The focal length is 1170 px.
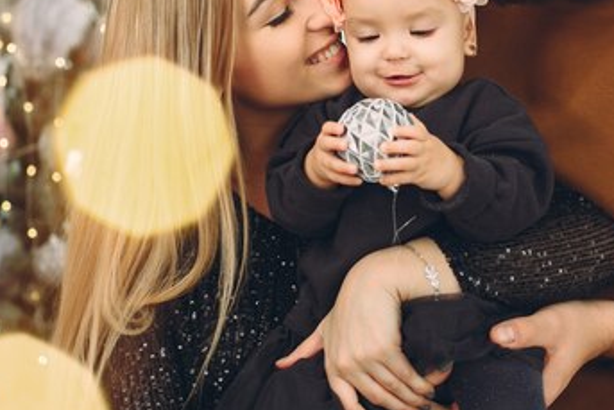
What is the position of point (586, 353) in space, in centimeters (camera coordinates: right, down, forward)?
(39, 21, 164)

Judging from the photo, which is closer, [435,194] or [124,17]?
[435,194]

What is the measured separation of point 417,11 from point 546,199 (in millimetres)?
318

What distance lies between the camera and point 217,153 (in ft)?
6.04

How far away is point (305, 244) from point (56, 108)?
152cm

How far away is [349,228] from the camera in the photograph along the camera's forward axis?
66.7 inches

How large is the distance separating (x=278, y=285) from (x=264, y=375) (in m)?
0.18

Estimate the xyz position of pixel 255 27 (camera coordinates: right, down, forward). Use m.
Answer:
(-0.08, -0.27, 1.80)

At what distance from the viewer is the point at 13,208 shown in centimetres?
320

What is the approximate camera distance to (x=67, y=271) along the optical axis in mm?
1917

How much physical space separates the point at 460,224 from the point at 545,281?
16cm

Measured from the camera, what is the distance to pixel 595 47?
1824 millimetres

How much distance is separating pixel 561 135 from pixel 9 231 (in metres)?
1.82

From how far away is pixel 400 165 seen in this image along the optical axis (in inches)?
58.4

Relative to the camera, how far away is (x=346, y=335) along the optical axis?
1.60 meters

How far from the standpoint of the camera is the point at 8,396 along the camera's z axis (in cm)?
318

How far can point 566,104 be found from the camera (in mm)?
1824

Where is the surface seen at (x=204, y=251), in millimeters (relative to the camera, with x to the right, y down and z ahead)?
(-154, 70, 1766)

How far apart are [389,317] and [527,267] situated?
22 cm

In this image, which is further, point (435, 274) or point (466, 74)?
point (466, 74)
